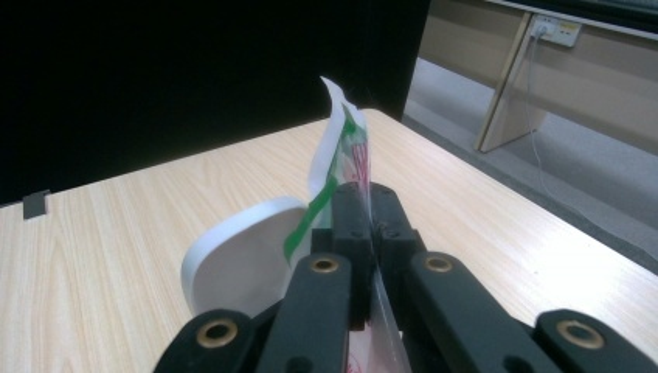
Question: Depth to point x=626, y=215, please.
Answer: Estimated at 4.9ft.

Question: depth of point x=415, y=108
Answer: Looks like 7.3ft.

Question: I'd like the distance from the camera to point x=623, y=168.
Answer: Roughly 5.9ft.

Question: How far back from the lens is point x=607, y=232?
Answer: The camera is 4.6ft from point x=607, y=232.

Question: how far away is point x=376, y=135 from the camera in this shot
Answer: 1.9ft.

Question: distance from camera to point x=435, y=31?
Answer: Its depth is about 5.9ft.

